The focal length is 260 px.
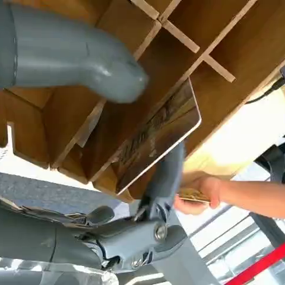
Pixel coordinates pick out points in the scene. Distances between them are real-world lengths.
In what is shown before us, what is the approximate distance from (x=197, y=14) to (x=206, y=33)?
0.01 meters

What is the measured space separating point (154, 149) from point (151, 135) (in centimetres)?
1.2

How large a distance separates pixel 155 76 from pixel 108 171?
2.82 inches

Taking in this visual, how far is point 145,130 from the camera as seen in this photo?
130mm

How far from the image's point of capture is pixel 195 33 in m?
0.12

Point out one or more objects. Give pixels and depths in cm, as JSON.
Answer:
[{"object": "card", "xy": [158, 139], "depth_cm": 11.2}]

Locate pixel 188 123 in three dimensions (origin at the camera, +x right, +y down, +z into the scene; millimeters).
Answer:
(18, -7, 99)

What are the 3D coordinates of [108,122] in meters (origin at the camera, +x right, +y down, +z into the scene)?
(-0.021, -0.013, 0.159)

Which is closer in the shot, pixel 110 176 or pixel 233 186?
pixel 110 176

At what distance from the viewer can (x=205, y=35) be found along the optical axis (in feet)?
0.39

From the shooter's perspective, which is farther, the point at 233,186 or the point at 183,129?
the point at 233,186

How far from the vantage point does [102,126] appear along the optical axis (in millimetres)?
162

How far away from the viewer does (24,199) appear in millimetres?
1488

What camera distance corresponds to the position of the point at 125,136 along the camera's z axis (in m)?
0.14

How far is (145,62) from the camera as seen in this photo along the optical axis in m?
0.15

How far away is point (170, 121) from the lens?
0.369ft

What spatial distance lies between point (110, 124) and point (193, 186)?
0.35m
